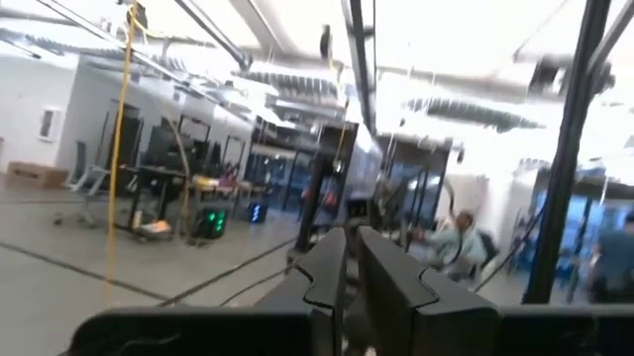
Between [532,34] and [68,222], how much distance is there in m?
5.740

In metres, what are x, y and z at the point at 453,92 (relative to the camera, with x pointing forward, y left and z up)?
(4.193, -1.753, 1.168)

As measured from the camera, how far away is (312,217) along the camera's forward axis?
4.261 ft

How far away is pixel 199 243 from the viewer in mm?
4431

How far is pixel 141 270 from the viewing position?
3130 mm

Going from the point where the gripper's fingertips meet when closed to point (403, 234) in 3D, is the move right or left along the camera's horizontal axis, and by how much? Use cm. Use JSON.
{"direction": "right", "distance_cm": 13.1}

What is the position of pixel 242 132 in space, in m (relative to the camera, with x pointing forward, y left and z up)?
(5.674, 1.368, 0.872)

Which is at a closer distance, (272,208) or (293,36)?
(293,36)

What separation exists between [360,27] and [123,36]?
153.87 inches

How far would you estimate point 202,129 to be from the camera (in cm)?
548.0

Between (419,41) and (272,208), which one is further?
(272,208)

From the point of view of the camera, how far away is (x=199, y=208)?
182.80 inches

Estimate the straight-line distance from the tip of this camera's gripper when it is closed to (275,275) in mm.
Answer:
3982

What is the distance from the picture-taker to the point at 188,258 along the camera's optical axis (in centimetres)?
376.8

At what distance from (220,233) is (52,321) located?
2.853 m

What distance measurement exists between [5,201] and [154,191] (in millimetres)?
1950

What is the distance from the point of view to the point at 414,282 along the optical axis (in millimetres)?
66

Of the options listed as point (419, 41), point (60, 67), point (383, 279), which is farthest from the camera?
point (60, 67)

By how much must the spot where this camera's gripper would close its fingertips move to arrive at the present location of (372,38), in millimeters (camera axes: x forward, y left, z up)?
(2113, -361, 1017)

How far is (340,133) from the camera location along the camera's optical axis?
568.8 cm

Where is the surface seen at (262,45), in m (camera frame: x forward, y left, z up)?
(4.425, 0.797, 1.875)

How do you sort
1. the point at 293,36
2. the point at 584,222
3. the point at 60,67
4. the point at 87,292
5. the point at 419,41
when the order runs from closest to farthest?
the point at 87,292 → the point at 419,41 → the point at 293,36 → the point at 584,222 → the point at 60,67

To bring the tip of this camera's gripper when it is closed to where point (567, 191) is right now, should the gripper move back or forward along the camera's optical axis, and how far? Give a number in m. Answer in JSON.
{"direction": "forward", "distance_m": 0.581}

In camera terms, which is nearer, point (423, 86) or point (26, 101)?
point (423, 86)

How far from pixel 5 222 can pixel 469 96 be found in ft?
18.704

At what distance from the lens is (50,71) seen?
4.920 meters

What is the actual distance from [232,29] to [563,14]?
3.555m
